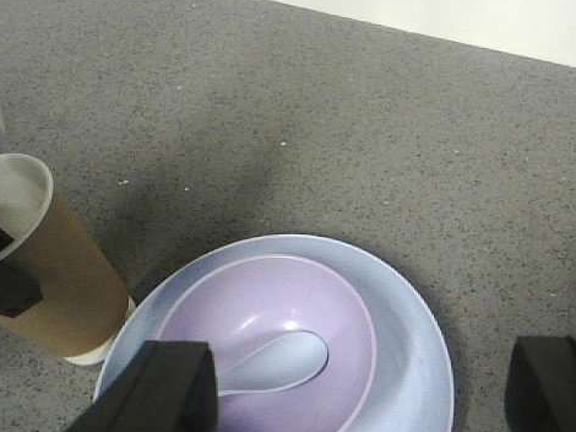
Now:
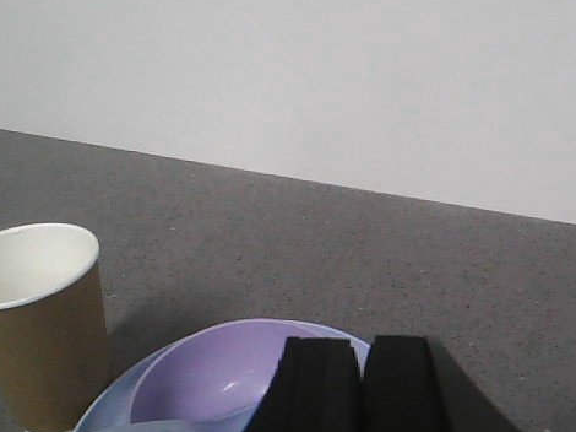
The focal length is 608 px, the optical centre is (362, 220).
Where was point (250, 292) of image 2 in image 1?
[268, 180]
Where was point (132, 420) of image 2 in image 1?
hidden
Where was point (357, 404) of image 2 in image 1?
on the gripper
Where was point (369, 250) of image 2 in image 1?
[397, 122]
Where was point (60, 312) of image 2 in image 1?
[63, 281]
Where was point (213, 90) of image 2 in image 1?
out of view
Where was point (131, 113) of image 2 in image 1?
out of view
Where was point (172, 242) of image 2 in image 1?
[180, 107]
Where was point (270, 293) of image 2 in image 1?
[289, 182]
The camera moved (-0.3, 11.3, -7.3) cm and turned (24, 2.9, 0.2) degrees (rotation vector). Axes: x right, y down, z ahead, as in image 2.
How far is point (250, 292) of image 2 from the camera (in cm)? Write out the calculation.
Same point in image 1: (268, 180)
Lens distortion: small
Corrected for the turn = (268, 180) rotated by (-24, -2.9, -0.2) degrees = (229, 446)
Shift in y = 446 - 292 = 154 px
Pixels from centre = 446 - 220 = 226 px
Depth = (focal length × move down - pixels from centre × move ahead) / shift = (608 × 11.3 - 226 × (-7.3)) / 154 = (6870.4 - (-1649.8)) / 154 = 8520.2 / 154 = 55.3 cm
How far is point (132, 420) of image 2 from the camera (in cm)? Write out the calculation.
Same point in image 1: hidden, so can't triangulate
Depth by eye ≈ 35.9 cm
